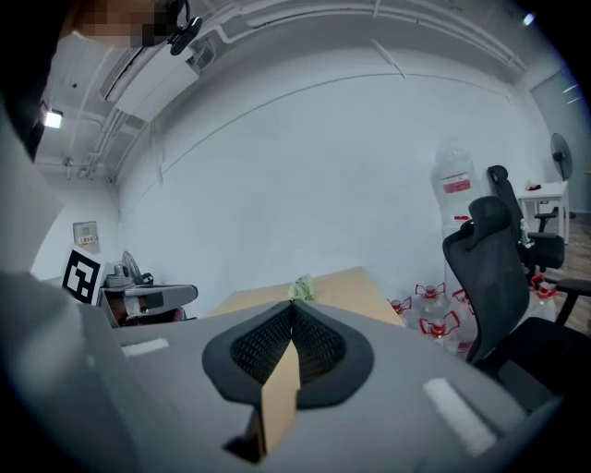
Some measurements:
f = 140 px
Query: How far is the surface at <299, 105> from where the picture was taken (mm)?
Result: 831
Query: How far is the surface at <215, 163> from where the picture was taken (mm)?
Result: 1014
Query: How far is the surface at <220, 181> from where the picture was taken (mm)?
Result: 1018
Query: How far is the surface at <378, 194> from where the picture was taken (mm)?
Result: 792
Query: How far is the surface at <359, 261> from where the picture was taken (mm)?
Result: 857
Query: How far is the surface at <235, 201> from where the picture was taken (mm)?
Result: 1004
